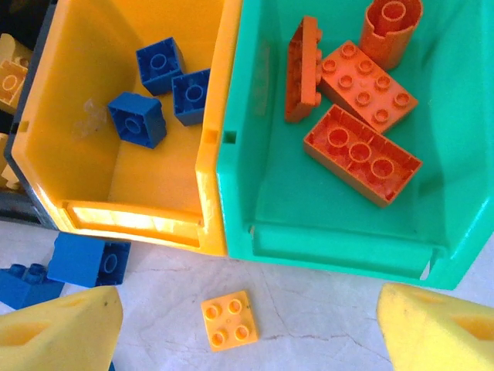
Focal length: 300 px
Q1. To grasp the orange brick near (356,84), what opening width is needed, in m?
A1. roughly 0.034 meters

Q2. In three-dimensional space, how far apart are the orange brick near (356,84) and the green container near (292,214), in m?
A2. roughly 0.094 meters

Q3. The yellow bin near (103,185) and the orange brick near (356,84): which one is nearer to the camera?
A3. the orange brick

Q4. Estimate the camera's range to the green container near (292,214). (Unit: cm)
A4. roughly 20.5 centimeters

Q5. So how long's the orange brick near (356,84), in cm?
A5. roughly 6.2 centimeters

